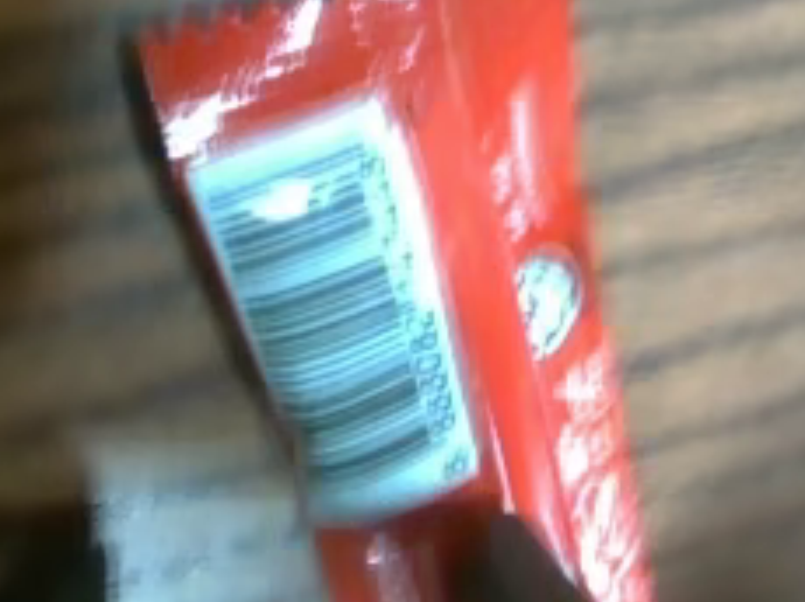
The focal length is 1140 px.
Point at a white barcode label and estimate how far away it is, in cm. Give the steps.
Location: (309, 194)
Endpoints: (255, 349), (440, 284)
Size in pixels = sqrt((440 - 255)**2 + (349 - 284)**2) = 196 px
Physical size ~ 1.6 cm
Depth = focal length * physical size / size in pixels = 1140 * 1.6 / 196 = 9.3 cm
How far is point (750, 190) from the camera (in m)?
0.11
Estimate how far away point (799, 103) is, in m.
0.11
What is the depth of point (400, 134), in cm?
9.1
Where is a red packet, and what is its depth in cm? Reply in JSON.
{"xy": [362, 96], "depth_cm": 9.0}
